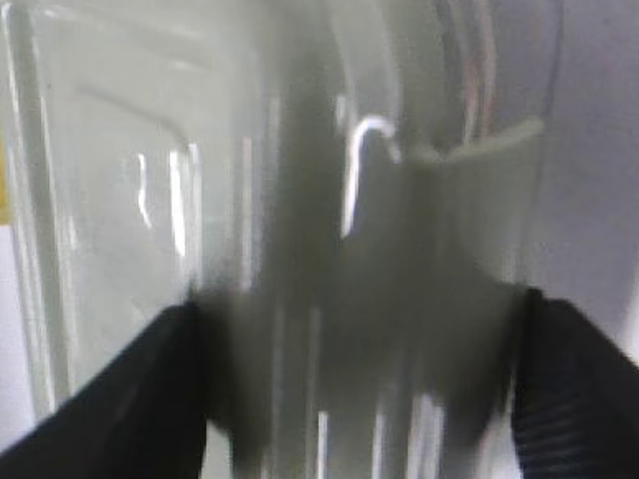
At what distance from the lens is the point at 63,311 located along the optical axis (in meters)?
0.152

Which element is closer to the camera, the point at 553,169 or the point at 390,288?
the point at 390,288

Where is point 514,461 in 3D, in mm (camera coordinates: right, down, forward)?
(43, 48, 178)

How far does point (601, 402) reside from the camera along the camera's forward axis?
3.44 inches

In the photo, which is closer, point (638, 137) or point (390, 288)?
point (390, 288)

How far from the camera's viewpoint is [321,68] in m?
0.088

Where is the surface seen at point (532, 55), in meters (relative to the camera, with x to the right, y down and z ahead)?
(0.038, -0.033, 0.142)

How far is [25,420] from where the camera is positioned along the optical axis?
13.77 inches

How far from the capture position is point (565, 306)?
4.37 inches

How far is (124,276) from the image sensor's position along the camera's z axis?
13.2cm

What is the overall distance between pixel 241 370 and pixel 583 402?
0.045 m

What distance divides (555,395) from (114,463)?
52 mm

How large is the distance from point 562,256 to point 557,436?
59mm

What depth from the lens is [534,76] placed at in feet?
0.468

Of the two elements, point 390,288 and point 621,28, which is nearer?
point 390,288

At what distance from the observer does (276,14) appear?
88 mm

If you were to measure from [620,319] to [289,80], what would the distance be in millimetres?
90

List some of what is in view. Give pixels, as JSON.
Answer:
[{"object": "lunch box", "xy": [288, 235]}]
